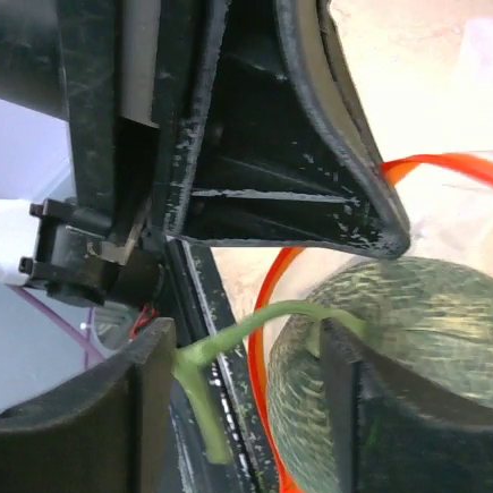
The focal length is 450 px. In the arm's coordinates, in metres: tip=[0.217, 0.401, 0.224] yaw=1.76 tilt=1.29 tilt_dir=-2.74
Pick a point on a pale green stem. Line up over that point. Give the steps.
Pale green stem: pixel (205, 348)
Going straight down, the gripper lands at: (253, 327)
Gap right in the image ~ -0.014 m
Gap up in the image ~ -0.006 m
Image right, in the arm's axes = (cos(yaw), sin(yaw)) = (cos(1.76), sin(1.76)) = (-0.188, 0.982)
Image up, in the arm's axes = (-sin(yaw), cos(yaw)) = (-0.982, -0.188)
Move = gap right * image right + gap up * image up = -0.014 * (-0.188, 0.982) + (-0.006) * (-0.982, -0.188) = (0.009, -0.013) m
Target = tip + move = (0.217, 0.401) + (0.009, -0.013) = (0.226, 0.388) m
Length of the move = sqrt(0.009**2 + (-0.013)**2) = 0.016 m
Already lined up (within 0.02 m)? 0.016 < 0.02, so yes
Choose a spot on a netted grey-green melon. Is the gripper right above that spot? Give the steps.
Netted grey-green melon: pixel (438, 316)
Going straight down, the gripper lands at: (253, 327)
Gap right in the image ~ 0.054 m
Gap up in the image ~ 0.002 m
Image right, in the arm's axes = (cos(yaw), sin(yaw)) = (cos(1.76), sin(1.76)) = (-0.188, 0.982)
Image up, in the arm's axes = (-sin(yaw), cos(yaw)) = (-0.982, -0.188)
Move = gap right * image right + gap up * image up = 0.054 * (-0.188, 0.982) + 0.002 * (-0.982, -0.188) = (-0.012, 0.053) m
Target = tip + move = (0.217, 0.401) + (-0.012, 0.053) = (0.205, 0.454) m
Length of the move = sqrt((-0.012)**2 + 0.053**2) = 0.054 m
Lined up (within 0.02 m)? 0.054 >= 0.02, so no
